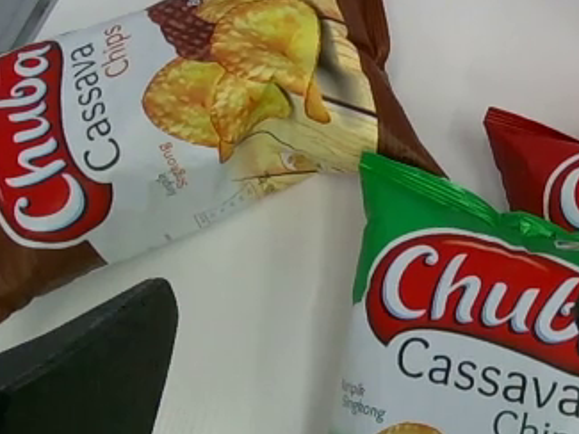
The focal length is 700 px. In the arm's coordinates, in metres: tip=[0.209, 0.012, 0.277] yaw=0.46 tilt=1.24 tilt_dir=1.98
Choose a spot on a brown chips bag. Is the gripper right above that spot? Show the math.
Brown chips bag: at (113, 136)
Going straight down, the gripper lands at: (313, 414)
Gap right in the picture ≈ -0.111 m
Gap up in the picture ≈ 0.123 m
Picture right, in the arm's axes = (cos(yaw), sin(yaw)) = (cos(0.46), sin(0.46)) = (0.896, 0.444)
Picture up, in the arm's axes = (-sin(yaw), cos(yaw)) = (-0.444, 0.896)
Move = gap right × picture right + gap up × picture up = -0.111 × (0.896, 0.444) + 0.123 × (-0.444, 0.896) = (-0.154, 0.061) m
New position = tip + move = (0.209, 0.012) + (-0.154, 0.061) = (0.055, 0.073) m
Length of the move = √((-0.154)² + 0.061²) = 0.166 m
Lined up (within 0.02 m)? 0.166 ≥ 0.02, so no
